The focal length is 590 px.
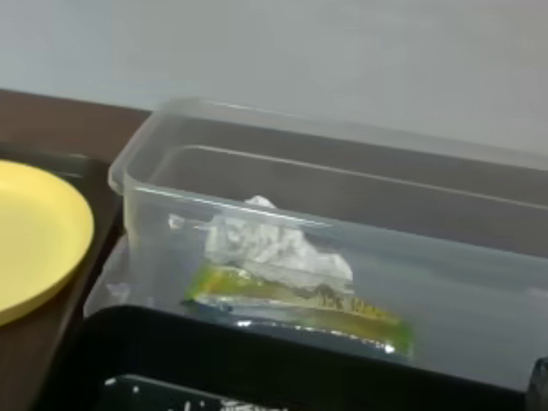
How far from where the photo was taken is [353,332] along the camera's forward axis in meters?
0.34

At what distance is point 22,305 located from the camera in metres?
0.32

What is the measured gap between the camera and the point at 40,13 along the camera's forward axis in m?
0.57

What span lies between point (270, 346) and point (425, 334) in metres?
0.12

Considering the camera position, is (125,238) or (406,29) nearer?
(125,238)

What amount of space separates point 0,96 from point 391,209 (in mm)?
429

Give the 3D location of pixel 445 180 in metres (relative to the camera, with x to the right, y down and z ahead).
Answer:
(0.111, -0.017, 0.393)

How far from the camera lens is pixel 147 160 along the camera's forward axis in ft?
1.08

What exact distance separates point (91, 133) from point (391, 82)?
296mm

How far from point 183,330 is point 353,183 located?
0.16m

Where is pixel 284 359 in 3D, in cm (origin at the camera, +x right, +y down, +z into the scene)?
(0.5, 7.6, 29.3)

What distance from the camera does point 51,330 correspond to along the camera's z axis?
1.045 feet

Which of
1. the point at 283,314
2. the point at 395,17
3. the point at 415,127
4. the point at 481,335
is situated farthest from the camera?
the point at 415,127

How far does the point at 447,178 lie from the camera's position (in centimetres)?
39.3

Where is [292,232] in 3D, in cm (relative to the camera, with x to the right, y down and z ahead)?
(1.0, 1.6, 34.3)

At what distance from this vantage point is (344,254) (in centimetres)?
36.4

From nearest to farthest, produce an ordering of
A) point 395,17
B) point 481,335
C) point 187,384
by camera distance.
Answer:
point 187,384 < point 481,335 < point 395,17

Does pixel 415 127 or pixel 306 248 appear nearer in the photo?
pixel 306 248

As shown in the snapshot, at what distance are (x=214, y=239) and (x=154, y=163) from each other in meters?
0.06

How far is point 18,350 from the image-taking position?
0.999ft

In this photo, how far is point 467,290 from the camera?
15.86 inches

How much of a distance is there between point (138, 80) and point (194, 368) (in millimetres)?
382

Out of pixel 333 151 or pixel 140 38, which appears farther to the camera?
pixel 140 38
